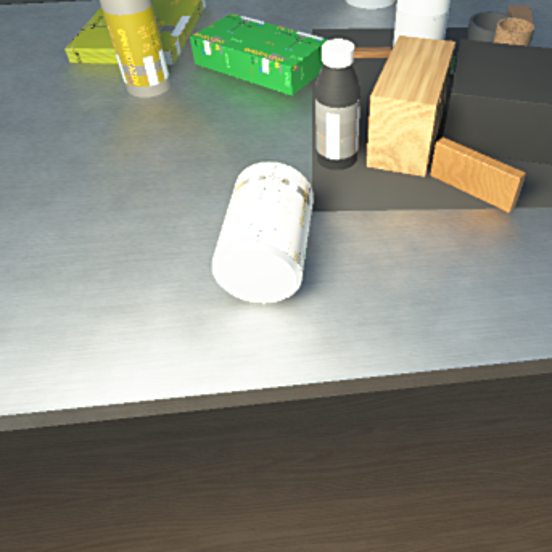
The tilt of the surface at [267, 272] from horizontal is 90 degrees.
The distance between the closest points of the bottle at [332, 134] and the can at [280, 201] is 85mm.
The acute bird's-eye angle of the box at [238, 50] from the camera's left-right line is 35 degrees.
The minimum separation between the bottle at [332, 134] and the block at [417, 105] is 13mm.
